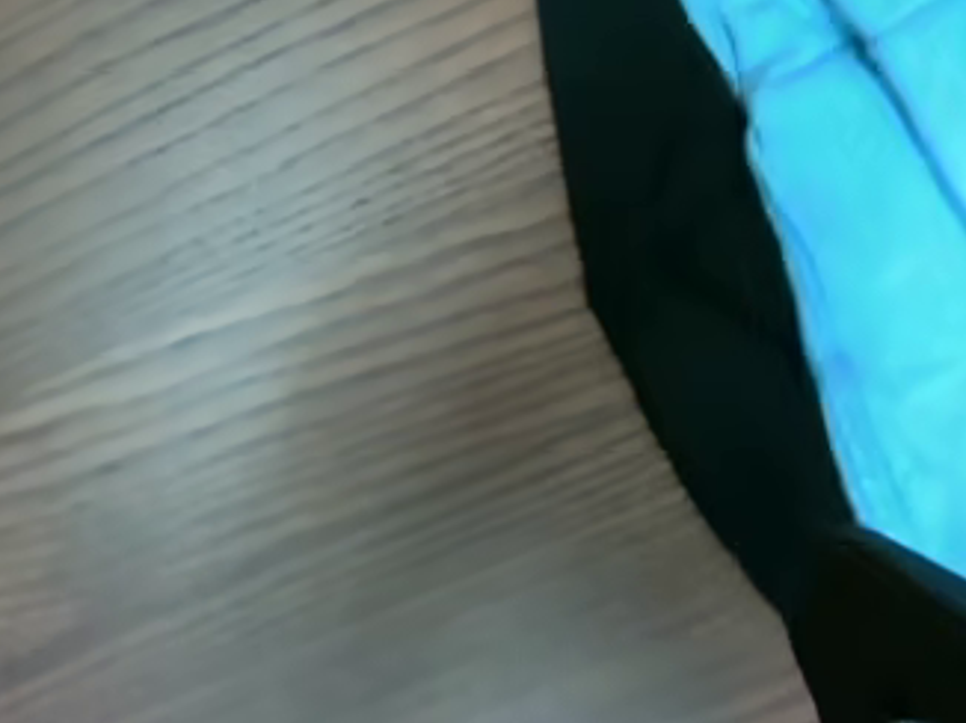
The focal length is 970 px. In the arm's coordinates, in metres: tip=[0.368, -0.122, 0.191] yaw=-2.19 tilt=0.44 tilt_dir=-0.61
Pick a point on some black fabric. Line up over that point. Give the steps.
Black fabric: at (668, 312)
Going straight down, the gripper lands at: (353, 345)
Error right in the picture ~ 0.093 m
Error up in the picture ~ 0.011 m
Picture right, in the arm's axes = (cos(yaw), sin(yaw)) = (cos(-2.19), sin(-2.19)) = (-0.580, -0.814)
Picture up, in the arm's axes = (-sin(yaw), cos(yaw)) = (0.814, -0.580)
Move = error right * picture right + error up * picture up = 0.093 * (-0.580, -0.814) + 0.011 * (0.814, -0.580) = (-0.045, -0.082) m
New position = tip + move = (0.368, -0.122) + (-0.045, -0.082) = (0.323, -0.204) m
Distance to move = sqrt((-0.045)**2 + (-0.082)**2) = 0.094 m
Already lined up (within 0.02 m)? 0.094 >= 0.02, so no
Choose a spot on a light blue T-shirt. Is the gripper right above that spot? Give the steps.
Light blue T-shirt: at (949, 78)
Going straight down, the gripper lands at: (353, 345)
Error right in the picture ~ 0.167 m
Error up in the picture ~ 0.078 m
Picture right, in the arm's axes = (cos(yaw), sin(yaw)) = (cos(-2.19), sin(-2.19)) = (-0.580, -0.814)
Picture up, in the arm's axes = (-sin(yaw), cos(yaw)) = (0.814, -0.580)
Move = error right * picture right + error up * picture up = 0.167 * (-0.580, -0.814) + 0.078 * (0.814, -0.580) = (-0.033, -0.181) m
New position = tip + move = (0.368, -0.122) + (-0.033, -0.181) = (0.335, -0.303) m
Distance to move = sqrt((-0.033)**2 + (-0.181)**2) = 0.184 m
Lined up (within 0.02 m)? 0.184 >= 0.02, so no
